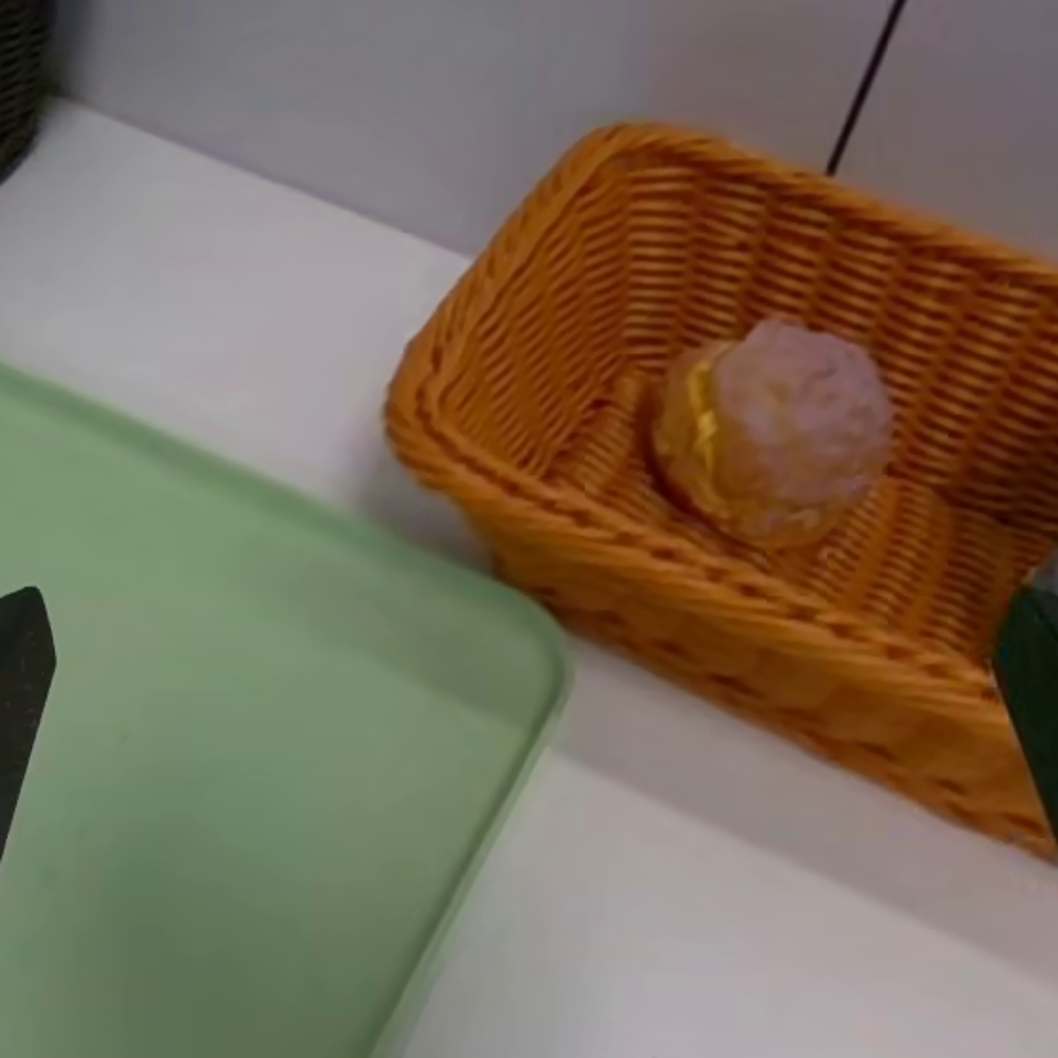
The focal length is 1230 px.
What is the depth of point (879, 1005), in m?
0.346
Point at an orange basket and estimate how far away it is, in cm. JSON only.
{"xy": [676, 239], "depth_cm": 44.1}
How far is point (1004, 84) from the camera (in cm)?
37.5
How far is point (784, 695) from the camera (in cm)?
37.3
